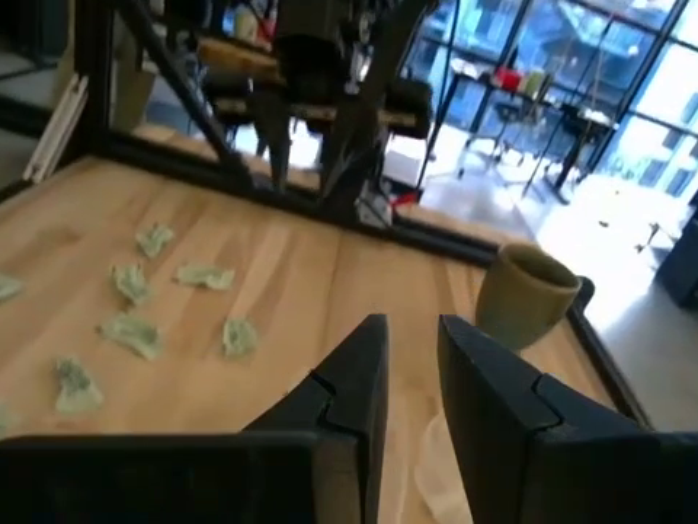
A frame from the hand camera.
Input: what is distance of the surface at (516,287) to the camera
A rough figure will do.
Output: 50cm
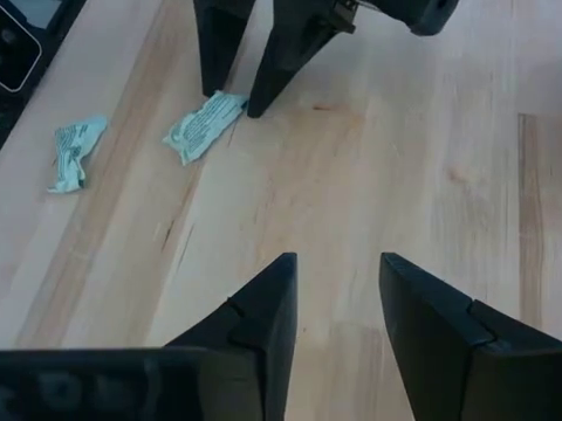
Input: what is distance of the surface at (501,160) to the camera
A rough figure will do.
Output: 20cm
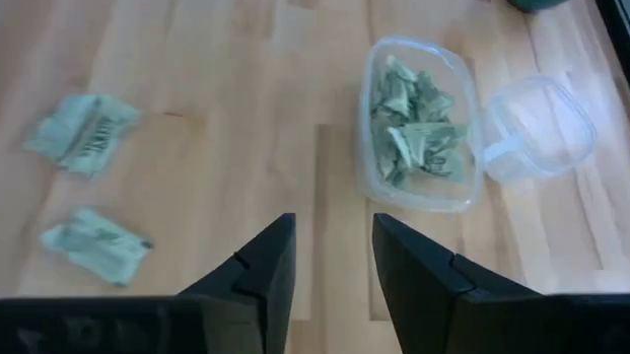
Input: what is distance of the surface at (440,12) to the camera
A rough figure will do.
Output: 38cm
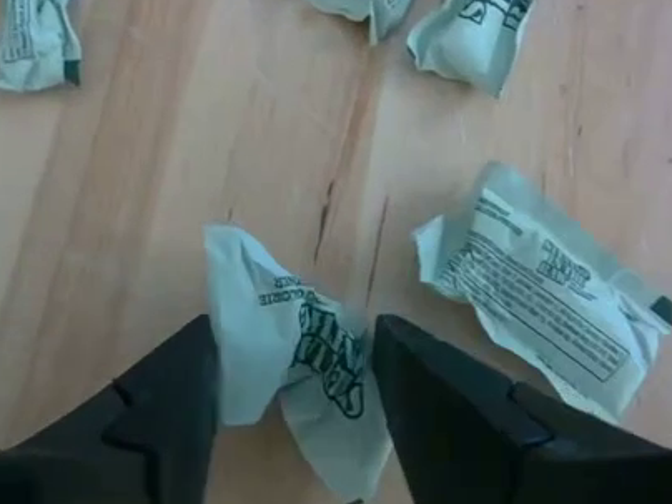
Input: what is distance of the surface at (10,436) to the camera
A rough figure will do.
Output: 10cm
